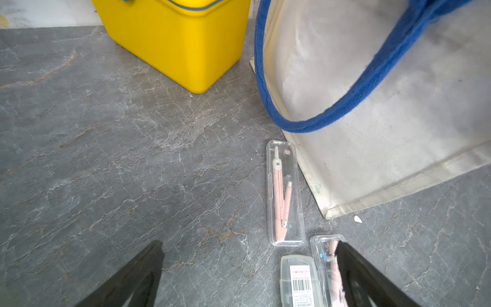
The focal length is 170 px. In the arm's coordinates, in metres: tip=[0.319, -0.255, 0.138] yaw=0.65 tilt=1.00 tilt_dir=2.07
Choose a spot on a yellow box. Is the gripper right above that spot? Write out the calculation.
Yellow box: at (185, 35)
Going straight down, the gripper lands at: (225, 252)
Error right in the image ~ -0.075 m
Error up in the image ~ 0.214 m
Image right, in the arm's axes = (cos(yaw), sin(yaw)) = (cos(0.65), sin(0.65)) = (0.796, 0.605)
Image up, in the arm's axes = (-sin(yaw), cos(yaw)) = (-0.605, 0.796)
Move = error right * image right + error up * image up = -0.075 * (0.796, 0.605) + 0.214 * (-0.605, 0.796) = (-0.189, 0.125) m
Target = tip + move = (0.319, -0.255) + (-0.189, 0.125) = (0.130, -0.130) m
Length of the move = sqrt((-0.189)**2 + 0.125**2) = 0.227 m
Lined up (within 0.02 m)? 0.227 >= 0.02, so no
